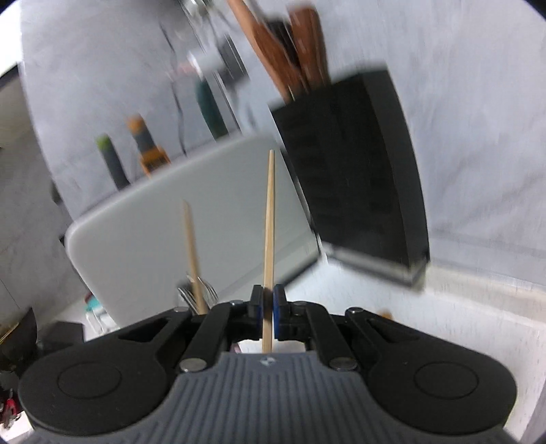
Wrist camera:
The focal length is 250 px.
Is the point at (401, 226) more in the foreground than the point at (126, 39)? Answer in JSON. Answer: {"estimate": true}
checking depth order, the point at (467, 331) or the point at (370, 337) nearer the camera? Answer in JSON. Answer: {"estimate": "point at (370, 337)"}
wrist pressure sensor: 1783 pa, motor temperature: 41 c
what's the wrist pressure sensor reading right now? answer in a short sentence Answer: the wrist pressure sensor reads 1783 pa.
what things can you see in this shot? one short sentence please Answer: there's a thin wooden stick, a black block with wooden handles sticking out, a rounded white object, some utensils and a black gripper.
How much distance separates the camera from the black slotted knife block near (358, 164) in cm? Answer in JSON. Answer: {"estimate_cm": 26.3}
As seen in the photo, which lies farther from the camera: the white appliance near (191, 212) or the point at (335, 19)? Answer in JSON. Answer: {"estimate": "white appliance near (191, 212)"}
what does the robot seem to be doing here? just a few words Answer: handling a thin wooden stick
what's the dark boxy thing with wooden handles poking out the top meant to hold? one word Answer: knives
